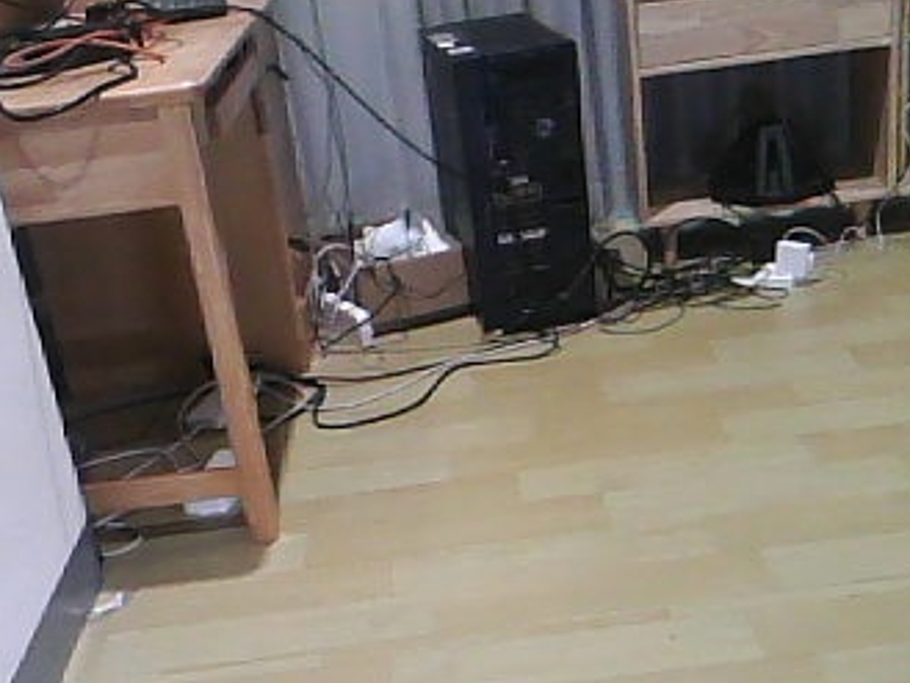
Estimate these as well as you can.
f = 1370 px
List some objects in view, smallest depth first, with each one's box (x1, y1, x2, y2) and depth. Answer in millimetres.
1. black computer tower: [423, 14, 597, 332]; 2711 mm
2. white power adapter: [739, 241, 813, 293]; 2976 mm
3. white power adapter: [318, 290, 376, 346]; 3002 mm
4. cardboard box: [354, 235, 473, 332]; 3016 mm
5. black bag: [708, 119, 835, 207]; 3136 mm

